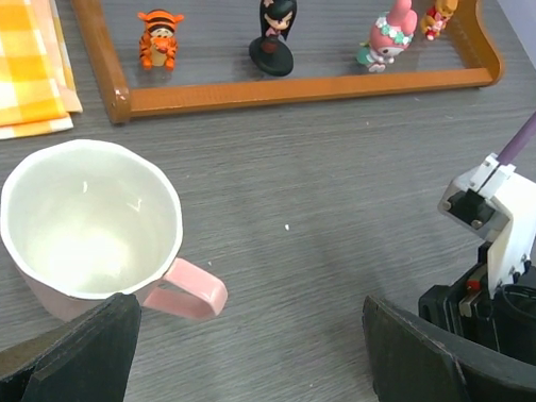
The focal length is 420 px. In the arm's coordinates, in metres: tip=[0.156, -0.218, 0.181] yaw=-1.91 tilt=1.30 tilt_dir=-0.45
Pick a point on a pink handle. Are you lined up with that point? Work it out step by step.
Pink handle: pixel (202, 300)
Where the gripper would land if lowered vertically: (164, 371)
Offset right in the picture ≈ 0.001 m
Offset up in the picture ≈ 0.022 m
Picture right, in the arm's axes = (cos(yaw), sin(yaw)) = (cos(-1.91), sin(-1.91)) = (-0.333, -0.943)
Picture up, in the arm's axes = (-sin(yaw), cos(yaw)) = (0.943, -0.333)
Move = offset right * picture right + offset up * picture up = 0.001 * (-0.333, -0.943) + 0.022 * (0.943, -0.333) = (0.020, -0.008) m
Target = tip + move = (0.156, -0.218) + (0.020, -0.008) = (0.176, -0.226) m
Length of the move = sqrt(0.020^2 + (-0.008)^2) = 0.022 m
Lined up (within 0.02 m)? 0.022 >= 0.02, so no
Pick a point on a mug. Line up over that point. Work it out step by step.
Mug: pixel (91, 215)
Where the gripper would land if lowered vertically: (164, 371)
Offset right in the picture ≈ -0.061 m
Offset up in the picture ≈ 0.088 m
Picture right, in the arm's axes = (cos(yaw), sin(yaw)) = (cos(-1.91), sin(-1.91)) = (-0.333, -0.943)
Picture up, in the arm's axes = (-sin(yaw), cos(yaw)) = (0.943, -0.333)
Move = offset right * picture right + offset up * picture up = -0.061 * (-0.333, -0.943) + 0.088 * (0.943, -0.333) = (0.103, 0.028) m
Target = tip + move = (0.156, -0.218) + (0.103, 0.028) = (0.259, -0.190) m
Length of the move = sqrt(0.103^2 + 0.028^2) = 0.107 m
Lined up already (within 0.02 m)? 0.107 >= 0.02, so no
